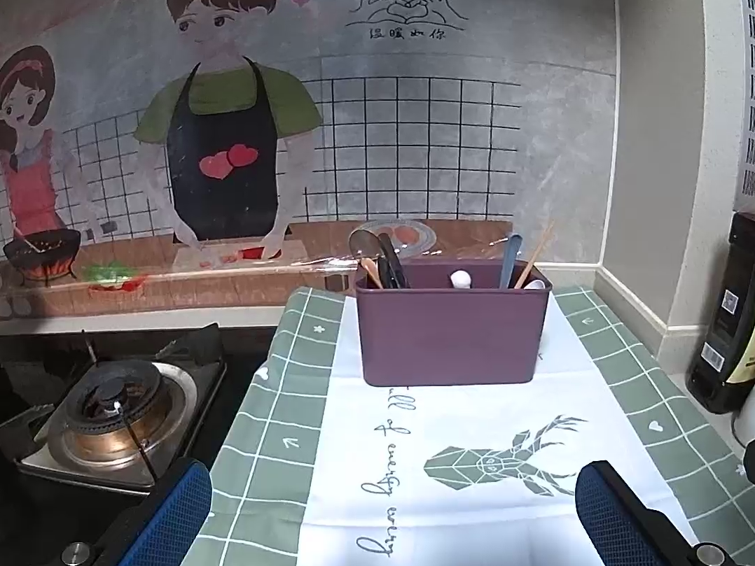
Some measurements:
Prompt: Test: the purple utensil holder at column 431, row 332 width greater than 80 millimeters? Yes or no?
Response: yes

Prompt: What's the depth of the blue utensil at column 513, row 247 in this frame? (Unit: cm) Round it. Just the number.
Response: 41

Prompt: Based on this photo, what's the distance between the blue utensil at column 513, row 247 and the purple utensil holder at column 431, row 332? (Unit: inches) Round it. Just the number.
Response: 5

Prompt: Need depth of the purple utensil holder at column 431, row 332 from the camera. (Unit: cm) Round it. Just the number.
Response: 41

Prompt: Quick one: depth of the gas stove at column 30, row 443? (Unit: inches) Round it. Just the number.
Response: 12

